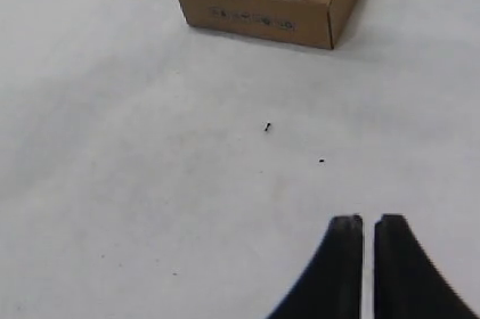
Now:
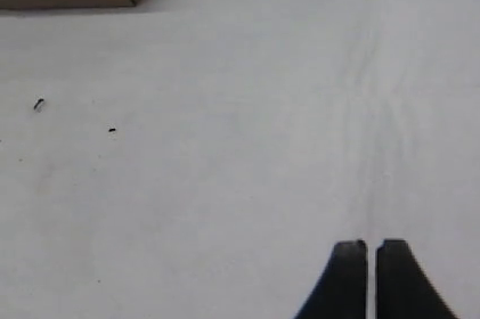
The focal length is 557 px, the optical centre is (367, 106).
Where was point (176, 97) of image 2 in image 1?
[366, 143]
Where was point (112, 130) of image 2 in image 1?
[321, 161]
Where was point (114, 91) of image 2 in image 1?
[322, 128]
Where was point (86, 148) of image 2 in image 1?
[306, 172]
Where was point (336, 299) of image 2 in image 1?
on the gripper
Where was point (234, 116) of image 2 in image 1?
[409, 170]
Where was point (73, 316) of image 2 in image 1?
hidden
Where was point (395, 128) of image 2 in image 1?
out of view
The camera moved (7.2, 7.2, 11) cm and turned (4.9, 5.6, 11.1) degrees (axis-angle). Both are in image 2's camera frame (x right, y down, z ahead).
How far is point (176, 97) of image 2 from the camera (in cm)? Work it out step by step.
Match in image 1: (366, 143)
Lens distortion: small
Without the rotation = (366, 143) rotated by (-4.9, -5.6, -11.1) degrees = (323, 196)
Parallax in x = 323 - 176 = 147 px
Pixels from centre = 323 - 367 = -44 px
Depth = (focal length * move right - pixels from centre * move ahead) / parallax = (557 * 7.2 - (-44) * 11) / 147 = (4010.4 - (-484)) / 147 = 4494.4 / 147 = 30.6 cm
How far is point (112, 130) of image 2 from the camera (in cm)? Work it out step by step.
Match in image 1: (321, 161)
Lens distortion: small
Without the rotation = (321, 161) rotated by (-4.9, -5.6, -11.1) degrees = (281, 224)
Parallax in x = 281 - 112 = 169 px
Pixels from centre = 281 - 367 = -86 px
Depth = (focal length * move right - pixels from centre * move ahead) / parallax = (557 * 7.2 - (-86) * 11) / 169 = (4010.4 - (-946)) / 169 = 4956.4 / 169 = 29.3 cm
